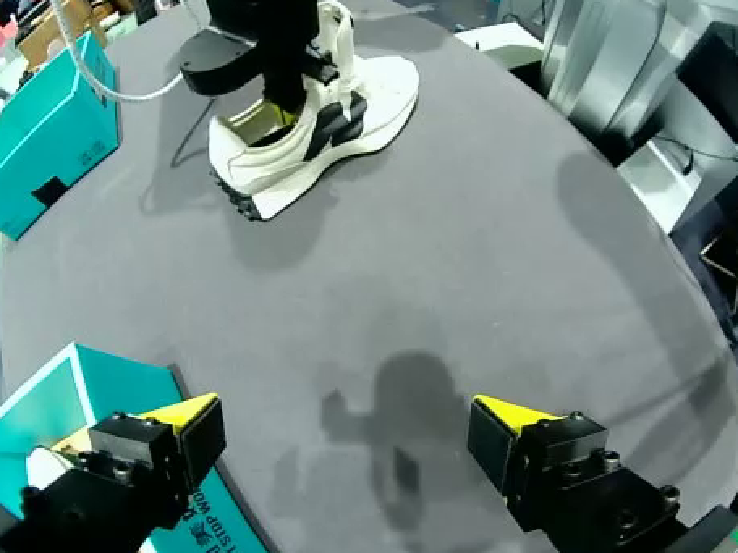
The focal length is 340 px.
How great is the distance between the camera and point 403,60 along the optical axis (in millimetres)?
384

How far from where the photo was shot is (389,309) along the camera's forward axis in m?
0.326

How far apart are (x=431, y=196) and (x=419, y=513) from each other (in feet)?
1.069

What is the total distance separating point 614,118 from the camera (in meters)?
0.610

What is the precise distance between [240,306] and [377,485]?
22.0 cm

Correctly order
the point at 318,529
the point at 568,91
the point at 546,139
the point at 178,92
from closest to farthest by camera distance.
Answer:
1. the point at 318,529
2. the point at 546,139
3. the point at 178,92
4. the point at 568,91

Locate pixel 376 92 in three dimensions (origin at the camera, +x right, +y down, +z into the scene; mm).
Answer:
(9, -209, 351)

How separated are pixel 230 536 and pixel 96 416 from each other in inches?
5.92

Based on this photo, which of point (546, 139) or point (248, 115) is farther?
point (546, 139)

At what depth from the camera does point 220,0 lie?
0.551ft

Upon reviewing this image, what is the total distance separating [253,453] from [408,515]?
156 millimetres

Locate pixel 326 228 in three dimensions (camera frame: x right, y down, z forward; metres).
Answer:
(-0.045, -0.051, 0.359)

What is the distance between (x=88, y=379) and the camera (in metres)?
0.174

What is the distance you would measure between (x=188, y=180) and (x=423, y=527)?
481 mm

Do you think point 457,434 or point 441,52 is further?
point 441,52

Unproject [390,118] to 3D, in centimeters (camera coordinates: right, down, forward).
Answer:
(2.6, -18.5, 37.1)

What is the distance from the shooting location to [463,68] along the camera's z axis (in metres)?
0.453

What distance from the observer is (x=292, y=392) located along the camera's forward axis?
30.0cm

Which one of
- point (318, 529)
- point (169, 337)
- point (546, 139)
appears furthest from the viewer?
point (546, 139)

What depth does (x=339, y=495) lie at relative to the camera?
0.867 ft

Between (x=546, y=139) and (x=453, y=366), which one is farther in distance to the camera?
(x=546, y=139)

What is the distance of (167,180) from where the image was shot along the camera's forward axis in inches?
15.59

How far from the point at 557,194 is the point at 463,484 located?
339mm
